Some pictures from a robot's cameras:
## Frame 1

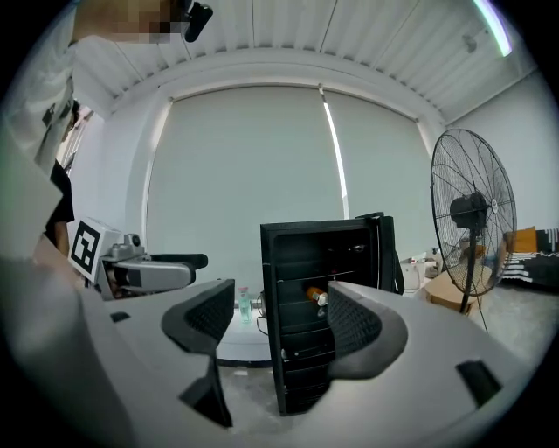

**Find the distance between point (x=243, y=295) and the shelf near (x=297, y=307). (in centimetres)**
41.5 cm

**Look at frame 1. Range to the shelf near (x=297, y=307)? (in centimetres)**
59.3 cm

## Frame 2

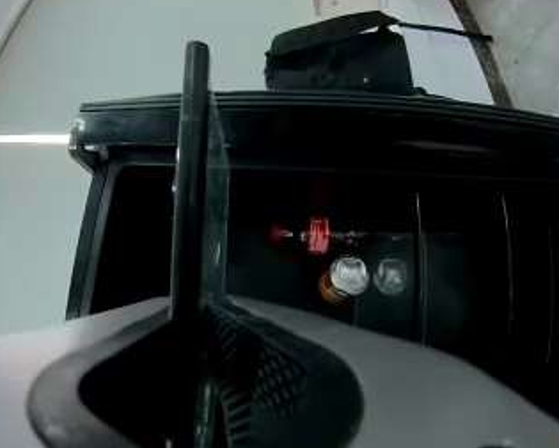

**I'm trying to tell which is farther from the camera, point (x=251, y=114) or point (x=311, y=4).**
point (x=311, y=4)

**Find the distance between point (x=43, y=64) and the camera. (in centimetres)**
90.6 cm

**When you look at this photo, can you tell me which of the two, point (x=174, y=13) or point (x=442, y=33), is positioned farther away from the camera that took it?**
point (x=174, y=13)

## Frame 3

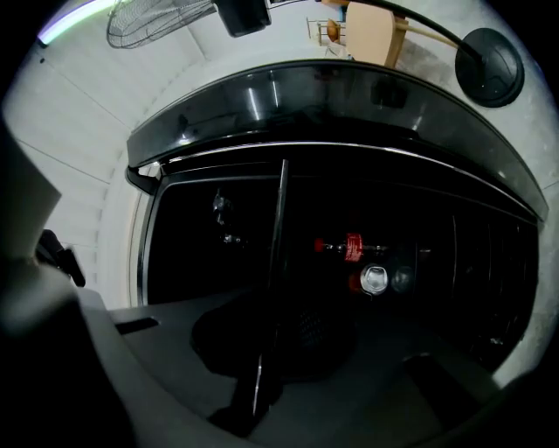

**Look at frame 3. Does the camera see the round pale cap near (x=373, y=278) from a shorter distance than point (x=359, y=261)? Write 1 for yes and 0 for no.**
1

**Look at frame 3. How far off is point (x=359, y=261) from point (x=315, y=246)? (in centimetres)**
9.9 cm

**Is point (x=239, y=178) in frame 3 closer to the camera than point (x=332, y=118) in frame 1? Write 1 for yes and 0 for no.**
1

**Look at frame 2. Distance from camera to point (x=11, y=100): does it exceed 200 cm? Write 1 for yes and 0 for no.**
0

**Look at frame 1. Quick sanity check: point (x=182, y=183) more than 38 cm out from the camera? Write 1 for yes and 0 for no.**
1

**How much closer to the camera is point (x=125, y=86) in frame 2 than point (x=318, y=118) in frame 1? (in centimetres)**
16.8 cm

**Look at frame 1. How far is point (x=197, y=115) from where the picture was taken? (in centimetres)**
100.9 cm

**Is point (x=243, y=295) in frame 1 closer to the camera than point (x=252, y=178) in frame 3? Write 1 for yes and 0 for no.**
0

